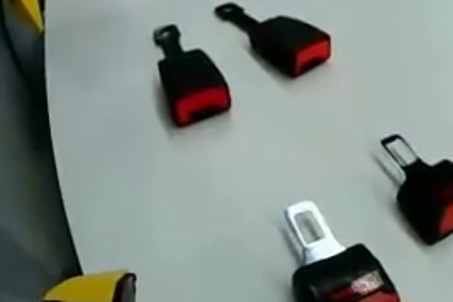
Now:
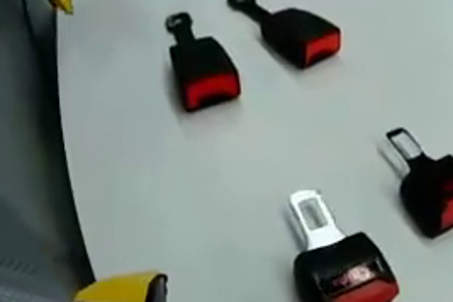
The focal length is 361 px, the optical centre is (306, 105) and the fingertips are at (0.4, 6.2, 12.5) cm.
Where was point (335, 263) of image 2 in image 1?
[334, 276]
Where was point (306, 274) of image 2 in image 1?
[305, 288]
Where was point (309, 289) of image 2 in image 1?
out of view
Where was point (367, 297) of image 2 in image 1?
out of view
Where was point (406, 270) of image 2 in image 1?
[405, 280]
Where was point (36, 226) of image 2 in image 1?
[31, 252]
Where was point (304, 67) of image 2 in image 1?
[295, 75]
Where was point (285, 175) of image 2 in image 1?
[280, 187]
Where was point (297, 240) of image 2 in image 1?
[295, 254]
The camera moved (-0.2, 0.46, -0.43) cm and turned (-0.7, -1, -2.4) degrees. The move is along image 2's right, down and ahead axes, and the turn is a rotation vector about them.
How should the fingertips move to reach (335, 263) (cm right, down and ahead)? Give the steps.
Same point in image 1: (334, 276)
Lens distortion: too large to triangulate
Estimated depth ≈ 18.7 cm
Right of the camera ≈ 1.6 cm
Down from the camera ≈ 8.8 cm
From the fingertips = (right, down, depth) - fingertips = (1.6, 8.8, 18.7) - (0.4, 6.2, 12.5) = (1.2, 2.6, 6.2) cm
Would closing now pinch that exact spot? no
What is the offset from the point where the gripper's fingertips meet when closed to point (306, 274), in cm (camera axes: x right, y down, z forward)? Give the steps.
Same point in image 1: (305, 288)
Lens distortion: too large to triangulate
Estimated depth ≈ 18.6 cm
Right of the camera ≈ 0.0 cm
Down from the camera ≈ 9.4 cm
From the fingertips = (right, down, depth) - fingertips = (0.0, 9.4, 18.6) - (0.4, 6.2, 12.5) = (-0.4, 3.2, 6.1) cm
Would closing now pinch that exact spot? no
